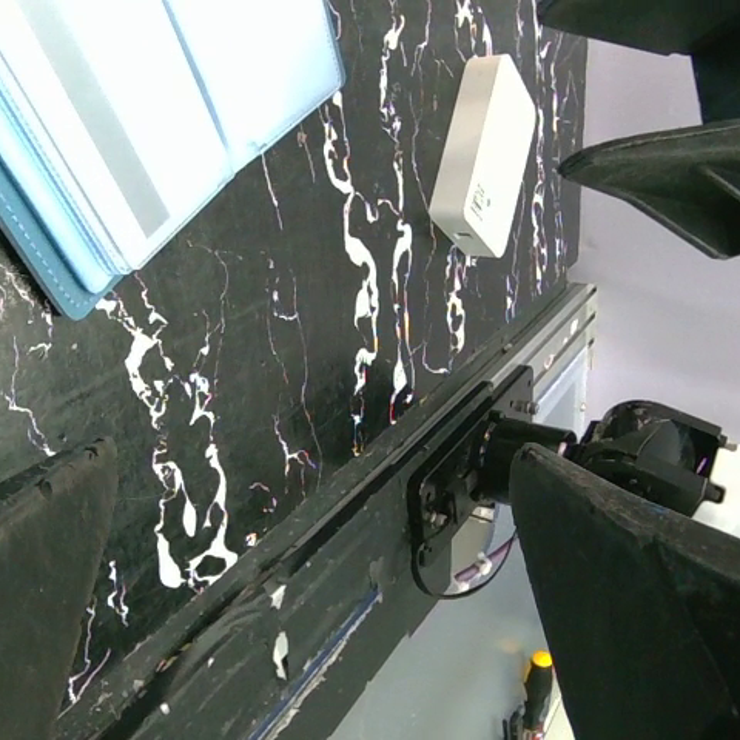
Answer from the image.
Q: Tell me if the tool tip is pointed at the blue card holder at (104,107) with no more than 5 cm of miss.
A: no
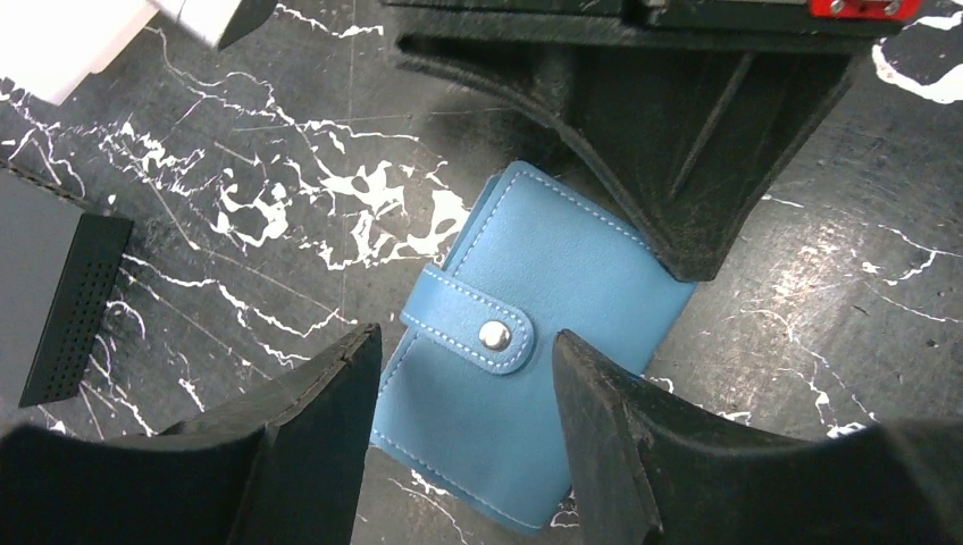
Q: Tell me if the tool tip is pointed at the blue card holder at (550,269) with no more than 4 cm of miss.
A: yes
